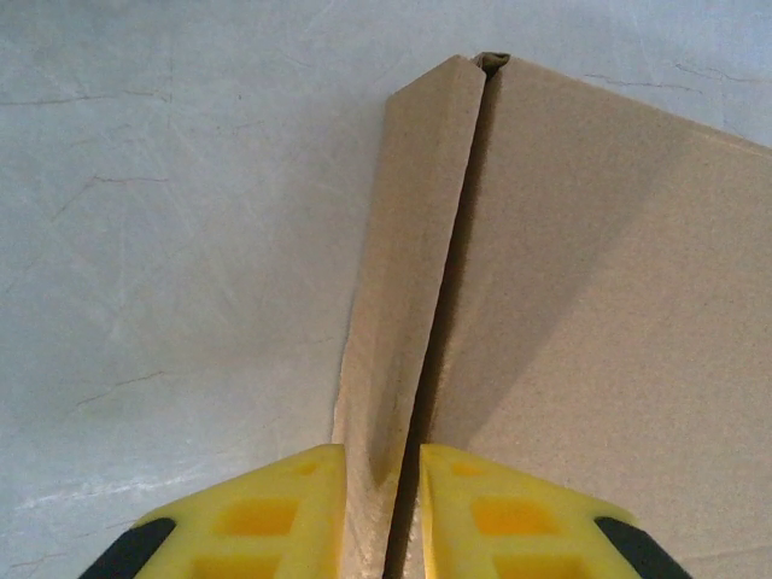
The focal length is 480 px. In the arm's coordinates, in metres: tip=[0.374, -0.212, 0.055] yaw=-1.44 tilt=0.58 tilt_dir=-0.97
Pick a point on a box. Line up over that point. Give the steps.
Box: at (561, 313)
Spot straight below the gripper: (383, 470)
Gap right in the image ~ 0.036 m
Gap up in the image ~ 0.029 m
Image right, in the arm's axes = (cos(yaw), sin(yaw)) = (cos(-1.44), sin(-1.44)) = (0.130, -0.991)
Image up, in the arm's axes = (-sin(yaw), cos(yaw)) = (0.991, 0.130)
Move = gap right * image right + gap up * image up = 0.036 * (0.130, -0.991) + 0.029 * (0.991, 0.130) = (0.033, -0.032) m
Target = tip + move = (0.374, -0.212) + (0.033, -0.032) = (0.407, -0.244) m
Length of the move = sqrt(0.033**2 + (-0.032)**2) = 0.046 m
Lined up already (within 0.02 m)? 0.046 >= 0.02, so no
